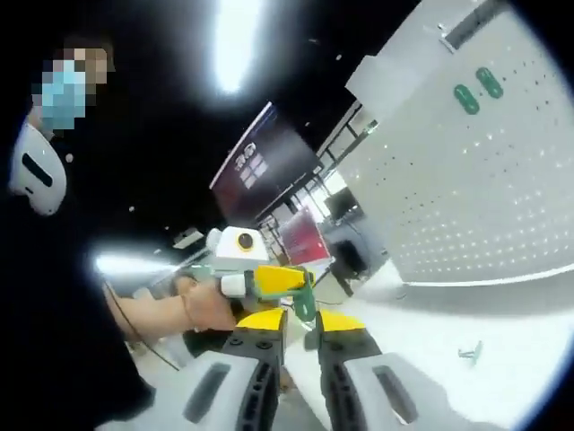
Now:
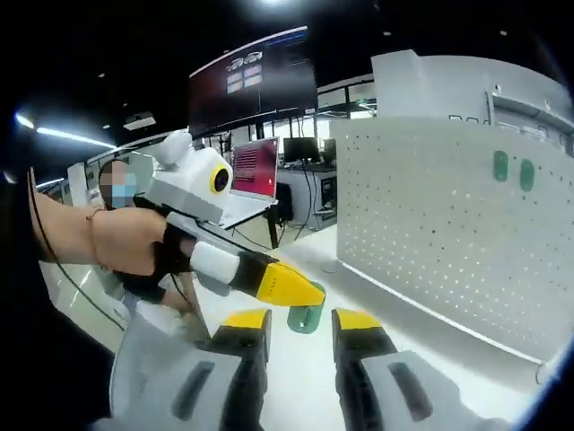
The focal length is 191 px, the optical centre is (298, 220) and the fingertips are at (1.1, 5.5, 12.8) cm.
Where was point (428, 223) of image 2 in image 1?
[462, 197]
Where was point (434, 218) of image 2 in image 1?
[464, 189]
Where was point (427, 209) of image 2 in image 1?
[454, 185]
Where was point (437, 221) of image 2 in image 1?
[468, 189]
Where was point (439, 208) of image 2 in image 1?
[464, 176]
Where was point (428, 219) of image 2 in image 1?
[460, 194]
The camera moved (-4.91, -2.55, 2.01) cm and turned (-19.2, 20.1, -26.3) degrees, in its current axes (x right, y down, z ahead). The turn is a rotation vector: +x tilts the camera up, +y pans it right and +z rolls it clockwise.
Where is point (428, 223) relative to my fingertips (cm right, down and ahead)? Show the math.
Match in image 1: (462, 197)
Lens distortion: too large to triangulate
Depth ≈ 27.9 cm
Right of the camera ≈ 22.8 cm
Down from the camera ≈ 0.5 cm
From the fingertips = (right, down, depth) − fingertips = (22.8, 0.5, 27.9) − (1.1, 5.5, 12.8) = (21.7, -5.0, 15.1) cm
Between the fingers? no
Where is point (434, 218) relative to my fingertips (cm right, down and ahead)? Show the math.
Match in image 1: (464, 189)
Lens distortion: too large to triangulate
Depth ≈ 26.7 cm
Right of the camera ≈ 23.4 cm
Down from the camera ≈ -0.3 cm
From the fingertips = (right, down, depth) − fingertips = (23.4, -0.3, 26.7) − (1.1, 5.5, 12.8) = (22.3, -5.8, 13.9) cm
Between the fingers? no
